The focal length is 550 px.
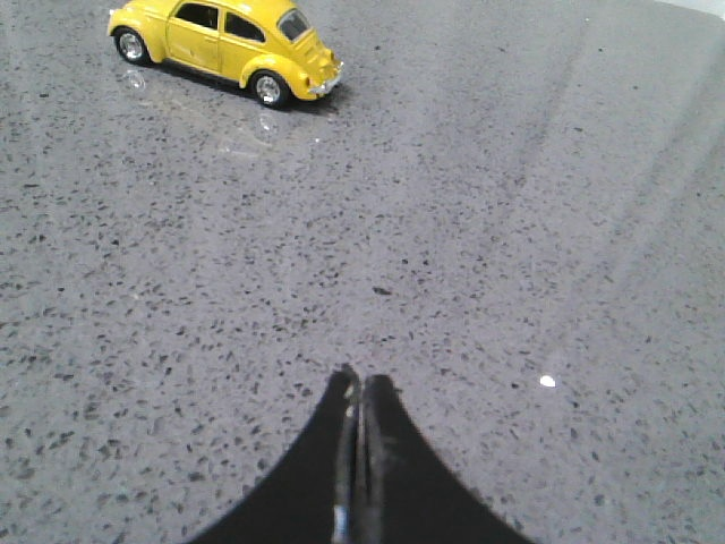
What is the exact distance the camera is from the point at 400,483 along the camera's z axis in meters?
0.074

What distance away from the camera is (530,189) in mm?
246

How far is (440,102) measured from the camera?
0.973ft

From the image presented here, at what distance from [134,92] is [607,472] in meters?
0.235

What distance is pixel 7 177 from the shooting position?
191 millimetres

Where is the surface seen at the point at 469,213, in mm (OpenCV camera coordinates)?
(41, -19, 224)

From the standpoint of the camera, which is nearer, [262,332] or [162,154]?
[262,332]

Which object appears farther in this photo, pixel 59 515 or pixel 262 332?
pixel 262 332

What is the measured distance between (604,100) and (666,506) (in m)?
0.261

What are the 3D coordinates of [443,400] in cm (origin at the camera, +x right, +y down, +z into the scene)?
(2.1, 3.9, 15.4)

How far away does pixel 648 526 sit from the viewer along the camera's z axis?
0.137 m

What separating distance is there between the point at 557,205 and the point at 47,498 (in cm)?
20.7

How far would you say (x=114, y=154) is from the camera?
21.1cm

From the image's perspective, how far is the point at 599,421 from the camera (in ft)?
0.519

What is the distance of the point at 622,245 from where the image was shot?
226 mm

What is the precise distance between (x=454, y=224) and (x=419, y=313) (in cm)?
5.3

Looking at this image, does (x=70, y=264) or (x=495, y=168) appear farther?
(x=495, y=168)
